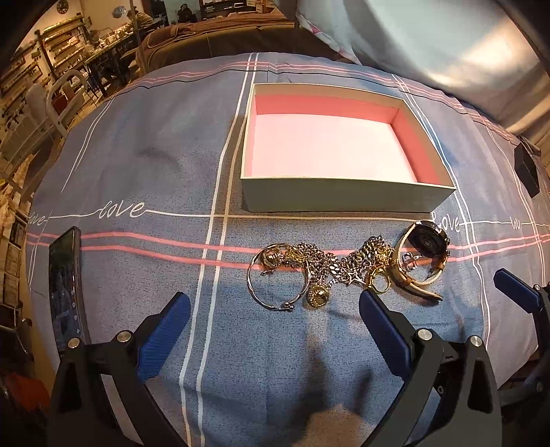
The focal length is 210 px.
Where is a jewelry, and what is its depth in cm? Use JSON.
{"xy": [367, 263], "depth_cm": 16.8}
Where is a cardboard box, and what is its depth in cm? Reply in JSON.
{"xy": [321, 148], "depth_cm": 21.9}
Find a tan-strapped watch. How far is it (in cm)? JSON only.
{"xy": [430, 241], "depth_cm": 15.8}
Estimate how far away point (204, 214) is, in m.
0.19
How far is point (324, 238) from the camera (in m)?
0.18
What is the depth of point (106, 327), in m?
0.13
